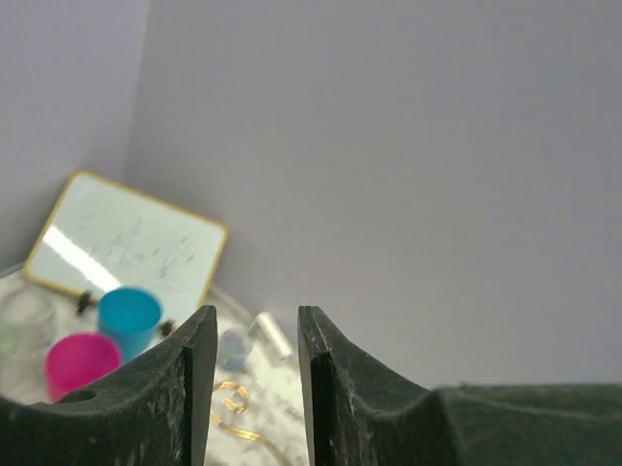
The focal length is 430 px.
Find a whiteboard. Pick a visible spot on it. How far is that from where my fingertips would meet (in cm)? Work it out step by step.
Where the fingertips would meet: pixel (258, 312), depth: about 14.9 cm
Whiteboard: pixel (108, 237), depth: about 75.2 cm
Ahead = object depth - fingertip depth = 75.2 - 14.9 = 60.3 cm
Right of the fingertips: about -29.3 cm
Down from the fingertips: about -5.9 cm
Straight-line distance = sqrt(ahead^2 + right^2 + down^2) = sqrt(60.3^2 + (-29.3)^2 + (-5.9)^2) = 67.3 cm
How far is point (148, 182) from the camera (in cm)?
87.1
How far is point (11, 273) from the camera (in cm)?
73.0
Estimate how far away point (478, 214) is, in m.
0.576
